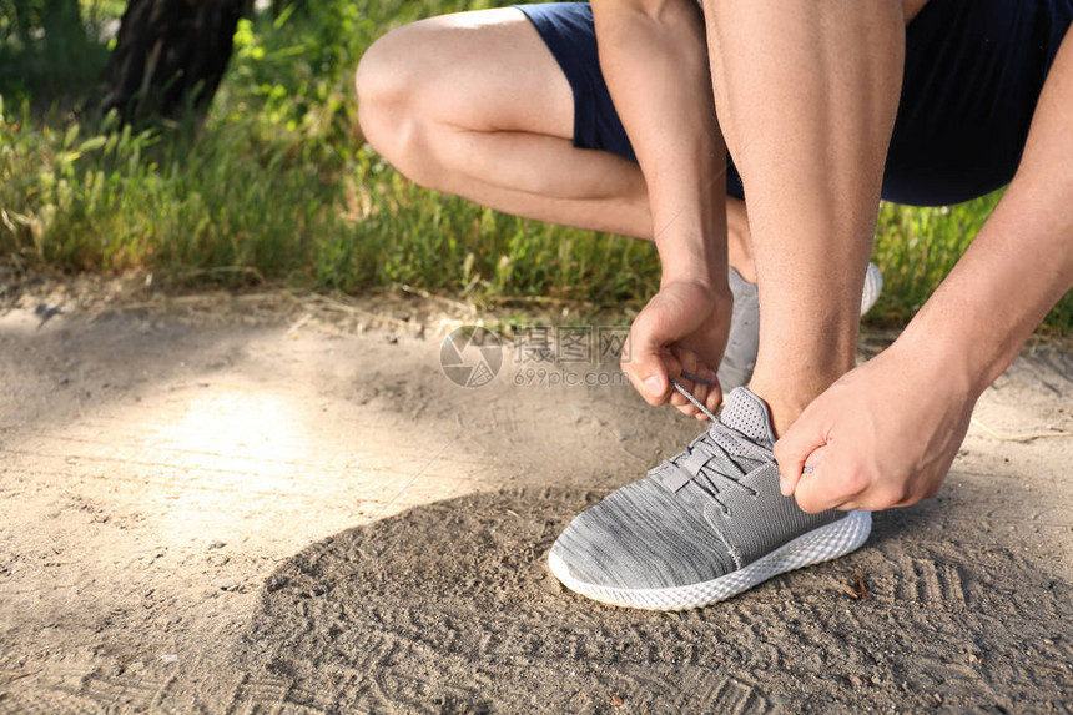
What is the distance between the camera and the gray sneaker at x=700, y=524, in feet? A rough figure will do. 4 feet
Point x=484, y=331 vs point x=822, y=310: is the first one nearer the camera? no
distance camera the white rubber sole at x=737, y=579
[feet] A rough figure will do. 4 feet
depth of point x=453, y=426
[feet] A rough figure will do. 5 feet
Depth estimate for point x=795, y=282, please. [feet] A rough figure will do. 4 feet
